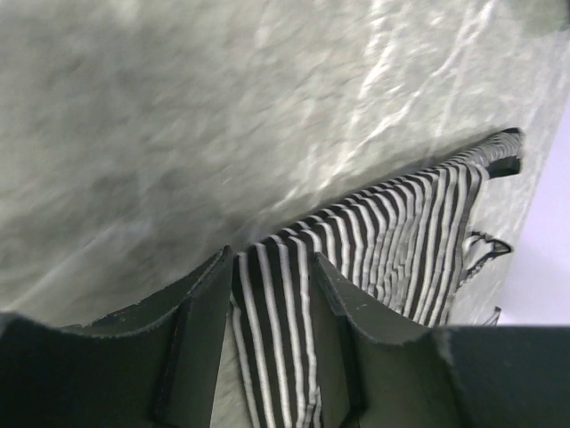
The image puts point column 330, row 94 at a depth of 7.1 inches.
The image puts point column 224, row 346 at a depth of 7.3 inches.
When point column 213, row 178 and point column 408, row 225 are compared by distance to the camera, the closer is point column 213, row 178.
The camera's distance to point column 432, row 253 comes out to 11.6 inches.
In the comparison between point column 386, row 262 and point column 181, row 111, the closer to the camera is point column 181, row 111.
Straight-line distance, point column 213, row 178 to point column 224, row 346: 3.7 inches.
The straight-line distance between point column 432, row 253 and point column 330, row 94 is 7.1 inches.
